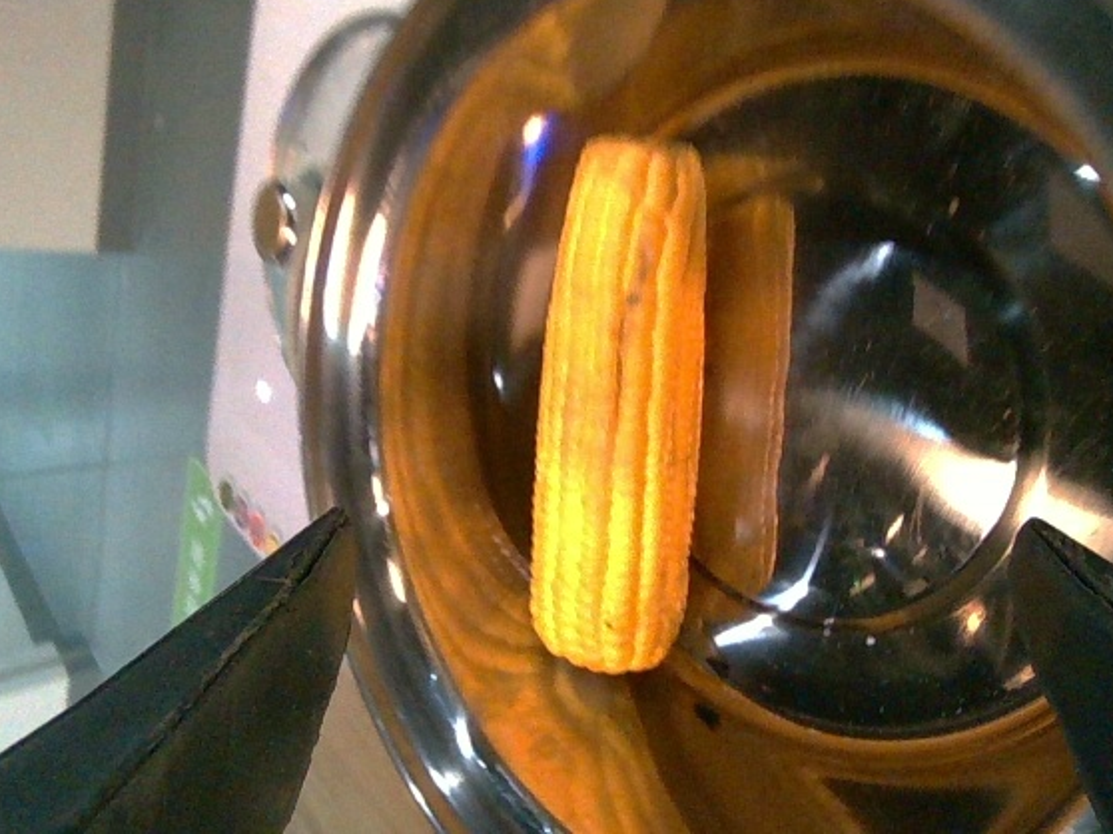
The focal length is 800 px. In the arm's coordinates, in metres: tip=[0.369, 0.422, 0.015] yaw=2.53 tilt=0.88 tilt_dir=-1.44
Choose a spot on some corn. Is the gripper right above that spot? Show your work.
Corn: pixel (621, 400)
Going straight down, the gripper lands at: (979, 488)
Offset right in the image ≈ -0.078 m
Offset up in the image ≈ 0.022 m
Image right, in the arm's axes = (cos(yaw), sin(yaw)) = (cos(2.53), sin(2.53)) = (-0.819, 0.574)
Image up, in the arm's axes = (-sin(yaw), cos(yaw)) = (-0.574, -0.819)
Move = offset right * image right + offset up * image up = -0.078 * (-0.819, 0.574) + 0.022 * (-0.574, -0.819) = (0.051, -0.063) m
Target = tip + move = (0.369, 0.422) + (0.051, -0.063) = (0.420, 0.359) m
Length of the move = sqrt(0.051^2 + (-0.063)^2) = 0.081 m
Lined up (within 0.02 m)? 0.081 >= 0.02, so no
